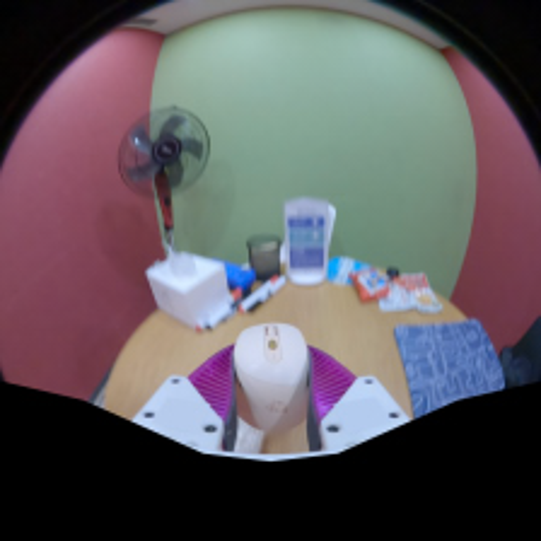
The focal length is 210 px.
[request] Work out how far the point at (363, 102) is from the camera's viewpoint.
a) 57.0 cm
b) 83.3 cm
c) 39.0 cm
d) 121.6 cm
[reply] b)
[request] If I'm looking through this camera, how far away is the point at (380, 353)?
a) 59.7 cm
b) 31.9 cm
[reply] b)
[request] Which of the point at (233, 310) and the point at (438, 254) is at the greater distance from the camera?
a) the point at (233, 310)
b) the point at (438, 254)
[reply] b)
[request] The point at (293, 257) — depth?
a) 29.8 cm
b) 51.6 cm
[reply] b)
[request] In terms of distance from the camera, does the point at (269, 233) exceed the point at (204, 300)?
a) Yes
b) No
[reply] a)
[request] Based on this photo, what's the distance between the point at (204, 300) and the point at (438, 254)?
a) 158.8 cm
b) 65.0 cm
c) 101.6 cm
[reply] a)
